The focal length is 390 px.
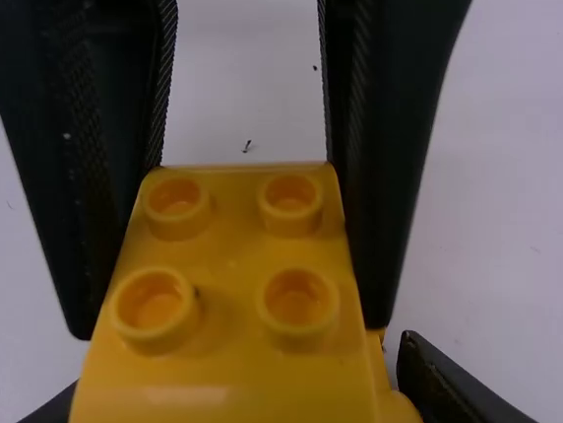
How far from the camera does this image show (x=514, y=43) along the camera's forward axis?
0.692 feet

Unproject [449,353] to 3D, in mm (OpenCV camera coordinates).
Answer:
(46, 39, 106)

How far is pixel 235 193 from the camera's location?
61 millimetres

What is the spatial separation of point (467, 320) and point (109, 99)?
4.27 inches

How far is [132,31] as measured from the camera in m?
0.079

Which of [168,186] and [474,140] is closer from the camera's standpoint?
[168,186]

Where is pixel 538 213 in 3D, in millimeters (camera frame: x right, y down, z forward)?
(90, 1, 136)

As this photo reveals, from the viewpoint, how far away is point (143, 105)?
0.075 metres

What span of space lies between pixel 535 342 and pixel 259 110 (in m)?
0.136

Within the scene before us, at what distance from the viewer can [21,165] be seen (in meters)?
0.045

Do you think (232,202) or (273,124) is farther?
(273,124)

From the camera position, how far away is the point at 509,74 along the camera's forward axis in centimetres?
19.2

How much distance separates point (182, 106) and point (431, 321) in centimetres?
14.1

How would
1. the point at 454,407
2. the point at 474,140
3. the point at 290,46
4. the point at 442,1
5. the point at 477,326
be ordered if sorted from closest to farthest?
the point at 442,1
the point at 454,407
the point at 477,326
the point at 474,140
the point at 290,46

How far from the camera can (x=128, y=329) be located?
44 mm

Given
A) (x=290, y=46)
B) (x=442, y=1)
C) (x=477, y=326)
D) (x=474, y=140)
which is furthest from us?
(x=290, y=46)

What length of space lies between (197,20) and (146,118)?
0.198 meters

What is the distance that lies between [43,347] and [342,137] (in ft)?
0.338

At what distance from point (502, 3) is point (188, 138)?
219mm

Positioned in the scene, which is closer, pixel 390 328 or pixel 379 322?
pixel 379 322

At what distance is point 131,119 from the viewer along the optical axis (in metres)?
0.072

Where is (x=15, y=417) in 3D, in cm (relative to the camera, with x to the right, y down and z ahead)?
(-6.9, 5.3, 9.8)

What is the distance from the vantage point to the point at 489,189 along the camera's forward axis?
14.3 cm
